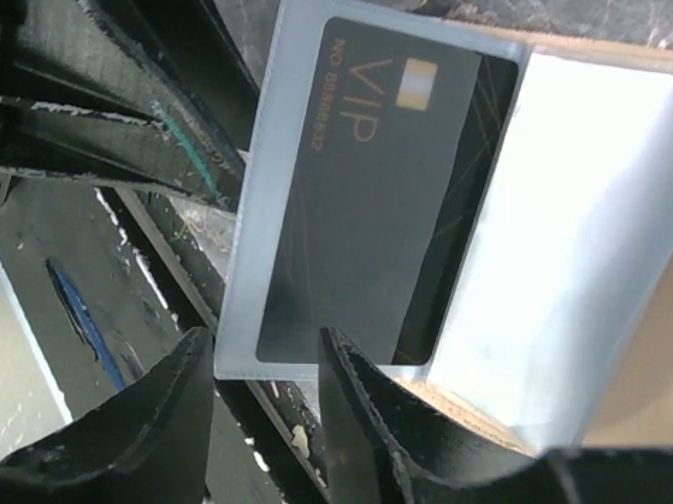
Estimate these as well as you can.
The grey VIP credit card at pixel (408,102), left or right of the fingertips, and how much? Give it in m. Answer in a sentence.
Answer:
To be in line with the grey VIP credit card at pixel (408,102), the fingertips should slide 0.033 metres to the right.
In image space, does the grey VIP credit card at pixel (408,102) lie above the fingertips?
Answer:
Yes.
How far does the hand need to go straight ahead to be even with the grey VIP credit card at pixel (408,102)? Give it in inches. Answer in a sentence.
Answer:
The grey VIP credit card at pixel (408,102) lies ahead of the gripper tips, along the gripper axis, by 1.4 inches.
